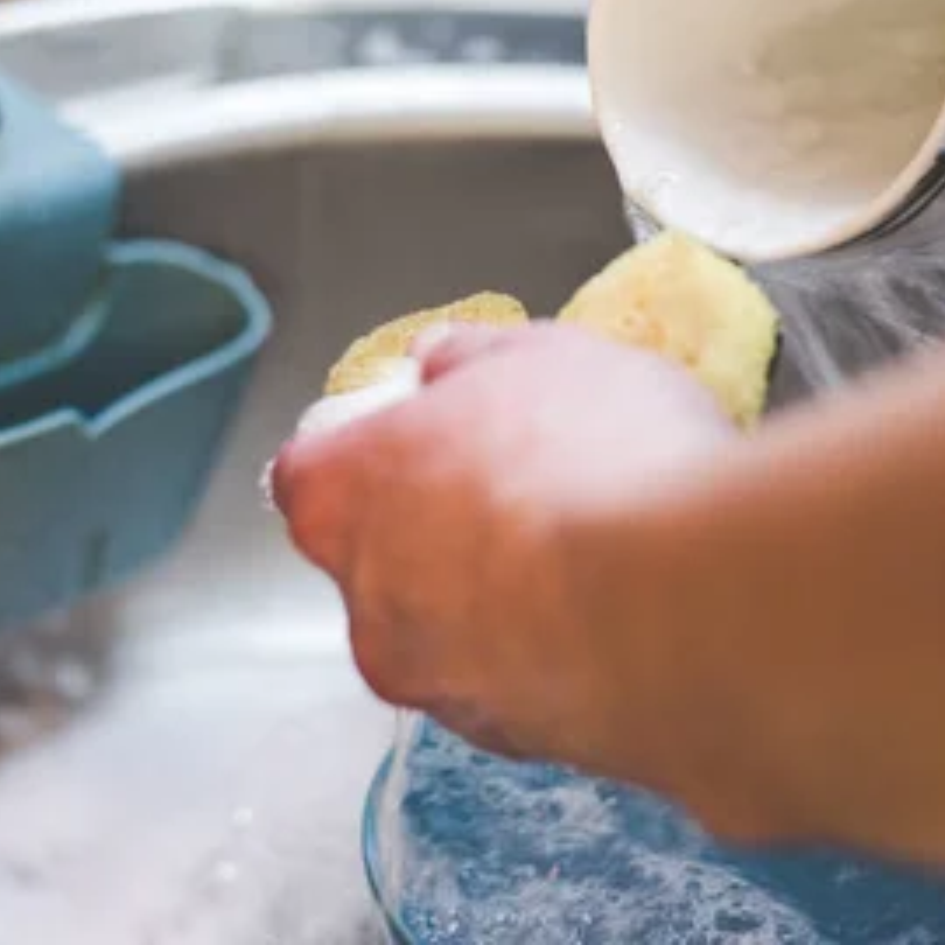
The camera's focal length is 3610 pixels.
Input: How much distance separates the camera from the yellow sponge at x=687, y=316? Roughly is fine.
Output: Roughly 0.62 m.
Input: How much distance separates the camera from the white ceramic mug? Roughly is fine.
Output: Roughly 0.73 m.
